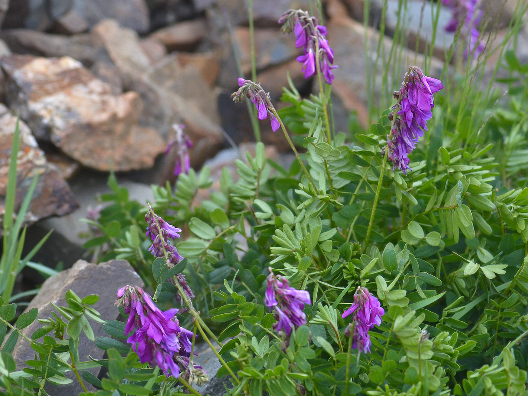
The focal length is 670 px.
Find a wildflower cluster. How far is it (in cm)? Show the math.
Pixel: (410, 115)
Endpoints: (394, 169), (421, 71)
Span in the image = √((421 - 394)² + (169 - 71)²) = 102 px
Physical span ≈ 5.7 cm
Depth = focal length × physical span / span in the image = 670 × 5.7 / 102 = 37.4 cm
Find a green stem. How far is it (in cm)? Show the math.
Pixel: (375, 201)
Endpoints: (364, 250), (386, 152)
Span in the image = √((386 - 364)² + (250 - 152)²) = 100 px
Physical span ≈ 5.9 cm
Depth = focal length × physical span / span in the image = 670 × 5.9 / 100 = 39.5 cm
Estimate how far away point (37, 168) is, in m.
0.600
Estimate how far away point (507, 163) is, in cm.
52.7
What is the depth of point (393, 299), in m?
0.380
